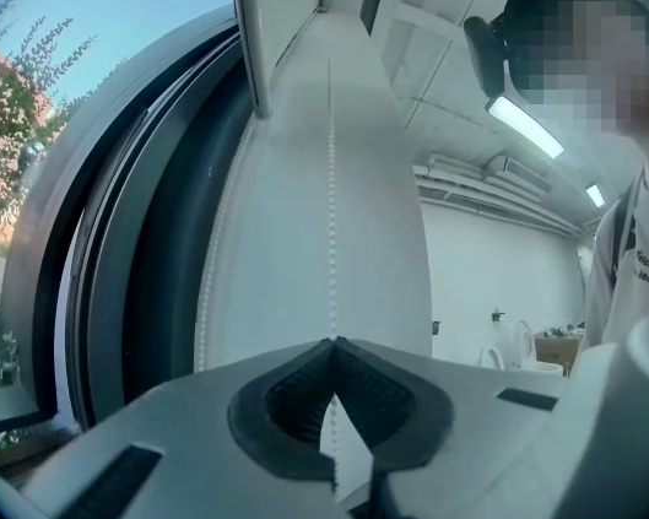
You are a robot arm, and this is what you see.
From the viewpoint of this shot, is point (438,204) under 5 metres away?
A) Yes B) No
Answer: A
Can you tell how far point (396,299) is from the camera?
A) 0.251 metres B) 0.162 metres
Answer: B
